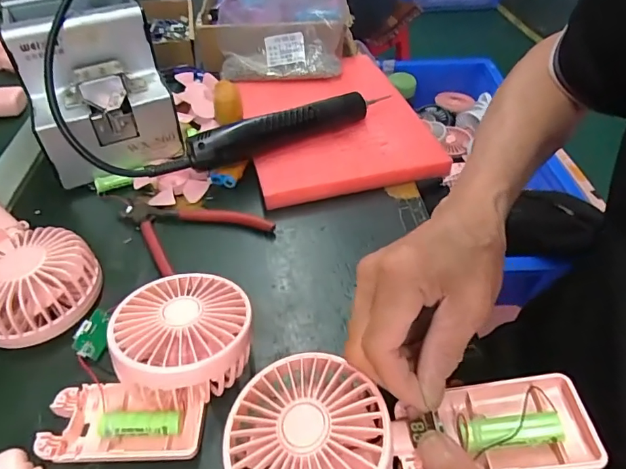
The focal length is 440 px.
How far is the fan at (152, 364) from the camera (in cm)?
29.1
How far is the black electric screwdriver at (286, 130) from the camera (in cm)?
47.3
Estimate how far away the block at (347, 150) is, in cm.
50.9
